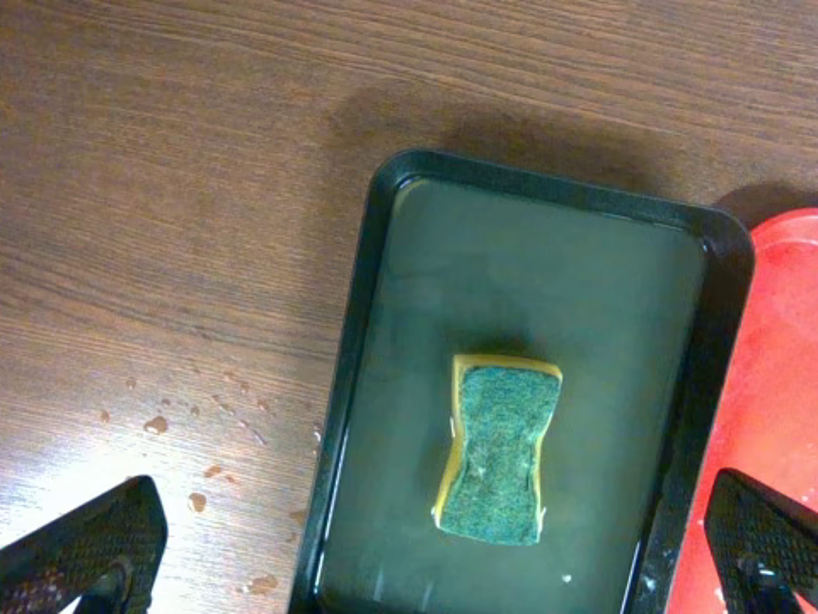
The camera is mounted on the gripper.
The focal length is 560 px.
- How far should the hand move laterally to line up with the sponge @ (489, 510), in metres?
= 0.026 to the right
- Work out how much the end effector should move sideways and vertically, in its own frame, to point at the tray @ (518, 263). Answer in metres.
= 0.043 to the right, 0.040 down
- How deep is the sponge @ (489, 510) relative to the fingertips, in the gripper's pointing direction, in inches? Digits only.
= 5.6
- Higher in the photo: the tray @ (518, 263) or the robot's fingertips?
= the tray @ (518, 263)
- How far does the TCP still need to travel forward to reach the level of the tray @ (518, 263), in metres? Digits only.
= 0.214
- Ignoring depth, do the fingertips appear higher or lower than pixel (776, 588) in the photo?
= higher
